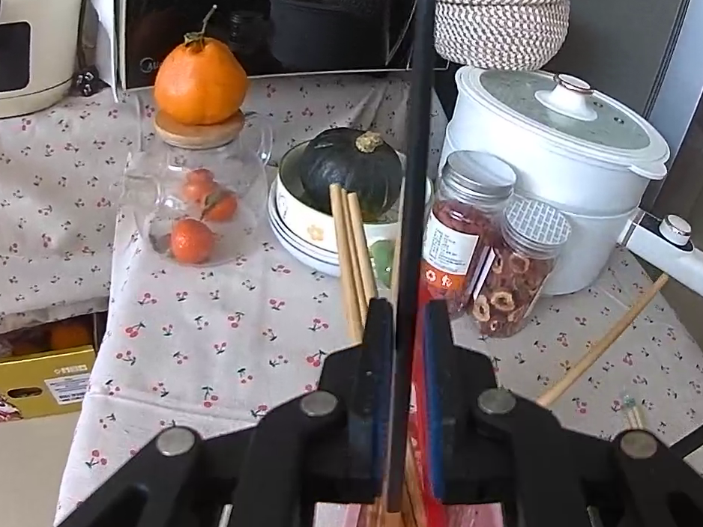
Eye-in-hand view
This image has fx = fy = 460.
<question>For the fruit jar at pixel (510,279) to reach the pink basket at pixel (477,525), which depth direction relative to the camera is needed: farther or closer?</question>
<answer>closer</answer>
<question>Toward the fruit jar in the image: is the pink basket at pixel (477,525) moved up or down?</question>
<answer>up</answer>
<question>Is the fruit jar narrow enough for fingers limited to a 4 in opening? (yes/no)</question>
<answer>yes</answer>
